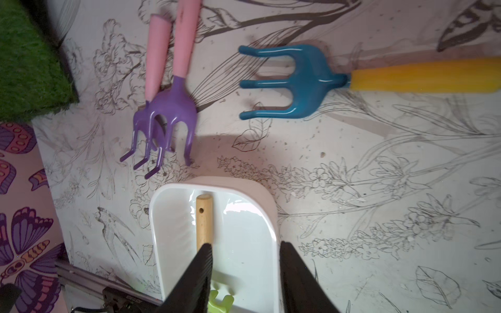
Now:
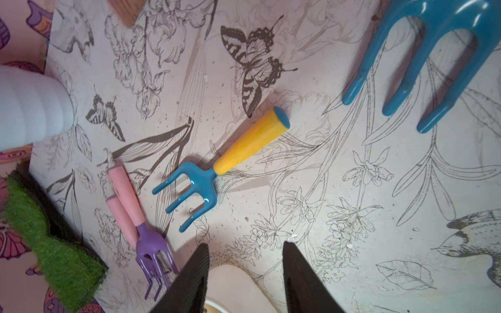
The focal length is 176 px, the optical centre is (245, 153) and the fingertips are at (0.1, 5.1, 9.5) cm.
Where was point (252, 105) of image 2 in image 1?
[456, 39]
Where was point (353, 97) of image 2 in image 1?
out of view
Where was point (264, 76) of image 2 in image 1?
out of view
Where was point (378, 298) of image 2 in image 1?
[390, 290]
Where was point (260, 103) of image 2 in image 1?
[467, 44]
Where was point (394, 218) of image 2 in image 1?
[479, 241]
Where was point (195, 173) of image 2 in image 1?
[311, 68]
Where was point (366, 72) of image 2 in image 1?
out of view
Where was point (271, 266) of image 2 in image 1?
[306, 212]
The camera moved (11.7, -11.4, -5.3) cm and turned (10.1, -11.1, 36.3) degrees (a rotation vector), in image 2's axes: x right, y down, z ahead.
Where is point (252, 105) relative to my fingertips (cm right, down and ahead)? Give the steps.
Same point in image 1: (456, 39)
Lens distortion: small
Corrected for the turn = (456, 39) rotated by (-10.1, 11.1, -36.3) degrees = (393, -54)
Disparity in y = -54 - 105 = -159 px
Pixels from centre = -54 - 153 = -207 px
Depth = (focal length × move down - pixels from centre × move ahead) / disparity = (176 × (-11.4) - (-207) × (-5.3)) / (-159) = (-2006.4 - 1097.1) / (-159) = -3103.5 / (-159) = 19.5 cm
Right of the camera ≈ 0.8 cm
Down from the camera ≈ -4.9 cm
From the fingertips = (right, down, depth) - fingertips = (0.8, -4.9, 19.5) - (0.1, 5.1, 9.5) = (0.7, -10.0, 10.0) cm
If I closed now, would that point be between the fingertips? no
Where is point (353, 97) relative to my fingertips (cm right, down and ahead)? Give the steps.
Same point in image 1: out of view, so can't triangulate
Estimated depth ≈ 15.2 cm
Right of the camera ≈ 9.3 cm
Down from the camera ≈ -4.5 cm
From the fingertips = (right, down, depth) - fingertips = (9.3, -4.5, 15.2) - (0.1, 5.1, 9.5) = (9.2, -9.6, 5.7) cm
If I closed now, would that point be between the fingertips? no
